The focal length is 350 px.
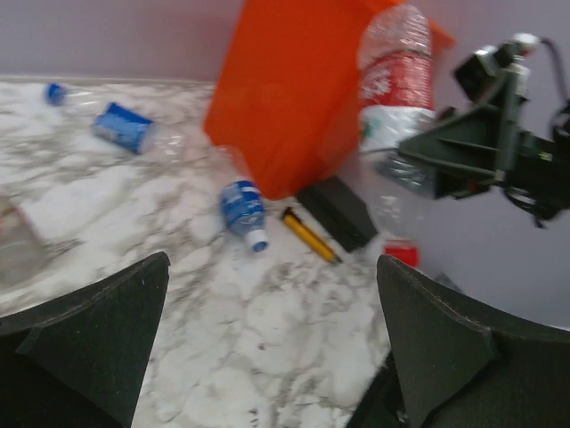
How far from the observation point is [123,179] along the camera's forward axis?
1.664 feet

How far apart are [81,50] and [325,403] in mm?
693

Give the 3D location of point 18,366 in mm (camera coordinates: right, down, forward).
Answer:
(-52, 28, 66)

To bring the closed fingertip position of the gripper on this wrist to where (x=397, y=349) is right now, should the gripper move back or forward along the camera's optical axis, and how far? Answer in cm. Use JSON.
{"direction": "back", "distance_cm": 2.7}

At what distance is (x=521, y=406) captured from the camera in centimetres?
6.2

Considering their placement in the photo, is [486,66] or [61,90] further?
[61,90]

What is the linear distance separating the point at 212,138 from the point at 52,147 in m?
0.283

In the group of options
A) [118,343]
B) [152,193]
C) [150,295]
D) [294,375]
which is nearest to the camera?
[118,343]

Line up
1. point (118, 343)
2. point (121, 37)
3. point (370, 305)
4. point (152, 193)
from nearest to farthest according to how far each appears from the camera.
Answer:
point (118, 343), point (152, 193), point (370, 305), point (121, 37)

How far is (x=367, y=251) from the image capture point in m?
0.687

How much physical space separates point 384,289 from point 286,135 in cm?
49.8

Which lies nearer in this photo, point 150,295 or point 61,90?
point 150,295

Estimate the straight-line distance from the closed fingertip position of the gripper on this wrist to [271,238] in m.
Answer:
0.429

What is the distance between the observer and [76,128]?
528 mm

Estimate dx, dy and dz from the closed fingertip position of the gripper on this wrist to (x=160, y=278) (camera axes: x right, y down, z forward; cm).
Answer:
(-4.5, 0.5, -0.9)

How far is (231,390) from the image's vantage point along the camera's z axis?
1.262 feet

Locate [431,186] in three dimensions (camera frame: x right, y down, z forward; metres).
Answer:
(0.140, -0.031, 0.339)

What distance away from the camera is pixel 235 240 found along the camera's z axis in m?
0.536

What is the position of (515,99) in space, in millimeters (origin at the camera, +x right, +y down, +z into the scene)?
(189, -99, 287)

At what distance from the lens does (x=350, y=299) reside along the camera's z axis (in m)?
0.576

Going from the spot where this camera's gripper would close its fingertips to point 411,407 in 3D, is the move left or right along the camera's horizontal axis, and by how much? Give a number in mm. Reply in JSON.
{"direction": "right", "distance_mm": 46}

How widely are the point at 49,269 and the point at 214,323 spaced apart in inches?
7.51

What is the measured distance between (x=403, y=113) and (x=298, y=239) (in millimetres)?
335

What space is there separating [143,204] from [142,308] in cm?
40.8

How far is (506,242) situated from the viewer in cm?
70.0

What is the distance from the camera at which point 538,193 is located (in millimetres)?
324
